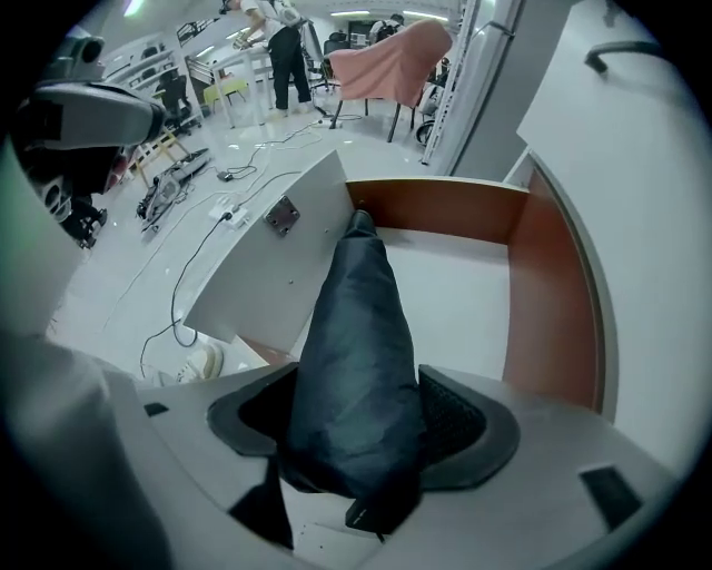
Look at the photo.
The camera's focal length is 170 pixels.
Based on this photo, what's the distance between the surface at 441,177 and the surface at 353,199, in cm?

Roughly 15.3cm

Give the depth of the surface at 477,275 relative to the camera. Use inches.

Roughly 8.1in

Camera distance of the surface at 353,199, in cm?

Roughly 28.4cm

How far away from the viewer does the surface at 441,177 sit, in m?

Roughly 0.191m

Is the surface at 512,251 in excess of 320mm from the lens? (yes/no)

No

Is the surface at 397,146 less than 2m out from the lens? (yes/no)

Yes

